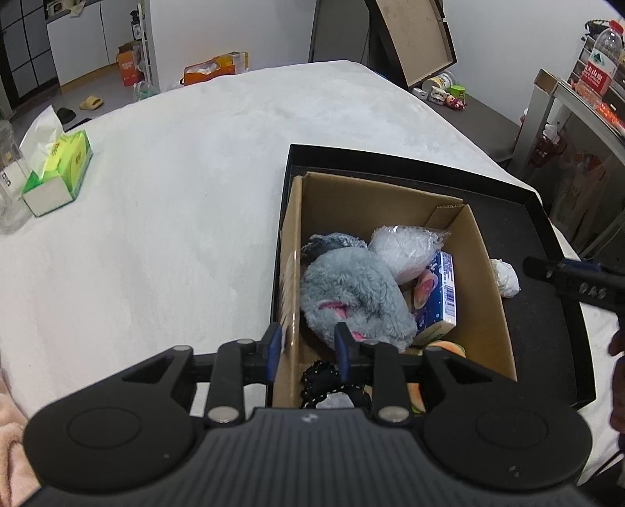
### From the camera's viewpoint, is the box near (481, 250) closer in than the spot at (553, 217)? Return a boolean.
true

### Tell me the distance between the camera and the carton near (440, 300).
21 cm or so.

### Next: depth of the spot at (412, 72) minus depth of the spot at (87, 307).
The spot at (412, 72) is farther by 40 cm.

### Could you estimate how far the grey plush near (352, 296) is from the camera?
I'd estimate 19 cm.

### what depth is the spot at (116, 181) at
Close to 34 cm.

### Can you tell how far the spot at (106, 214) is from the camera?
The camera is 31 cm from the spot at (106, 214).

